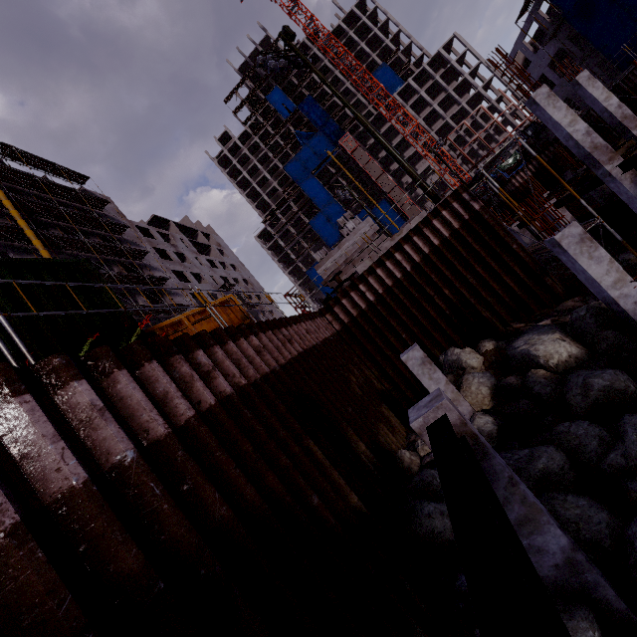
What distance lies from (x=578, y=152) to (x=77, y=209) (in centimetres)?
4264

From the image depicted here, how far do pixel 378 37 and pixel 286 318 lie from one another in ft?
312

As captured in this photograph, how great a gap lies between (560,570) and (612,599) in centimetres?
63

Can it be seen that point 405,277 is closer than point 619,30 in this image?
Yes

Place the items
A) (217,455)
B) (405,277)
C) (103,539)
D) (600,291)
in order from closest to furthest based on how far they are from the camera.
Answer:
(103,539) → (217,455) → (600,291) → (405,277)

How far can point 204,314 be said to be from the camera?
364 inches

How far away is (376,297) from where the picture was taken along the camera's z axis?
551 inches

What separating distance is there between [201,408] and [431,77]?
9064 cm

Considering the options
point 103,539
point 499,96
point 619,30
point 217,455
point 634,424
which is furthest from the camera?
point 499,96

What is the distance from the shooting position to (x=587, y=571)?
3986 millimetres

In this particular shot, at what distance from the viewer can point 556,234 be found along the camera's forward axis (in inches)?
323

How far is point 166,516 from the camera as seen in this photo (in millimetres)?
2924

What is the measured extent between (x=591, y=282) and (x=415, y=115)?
75079mm

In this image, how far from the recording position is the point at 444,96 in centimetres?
6725

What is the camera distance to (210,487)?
3475 millimetres

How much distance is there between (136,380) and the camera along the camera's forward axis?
3.89m

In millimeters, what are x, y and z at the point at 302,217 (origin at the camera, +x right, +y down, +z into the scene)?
(-3890, -23928, 75438)

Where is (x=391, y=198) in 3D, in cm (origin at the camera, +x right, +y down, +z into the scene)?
(1559, -2556, 6788)

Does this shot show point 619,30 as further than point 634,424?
Yes

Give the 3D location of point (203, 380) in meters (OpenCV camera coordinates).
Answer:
(-1.76, 0.95, 4.88)

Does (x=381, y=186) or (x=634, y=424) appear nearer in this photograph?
(x=634, y=424)

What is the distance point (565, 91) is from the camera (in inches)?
1437

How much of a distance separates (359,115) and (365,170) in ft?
194
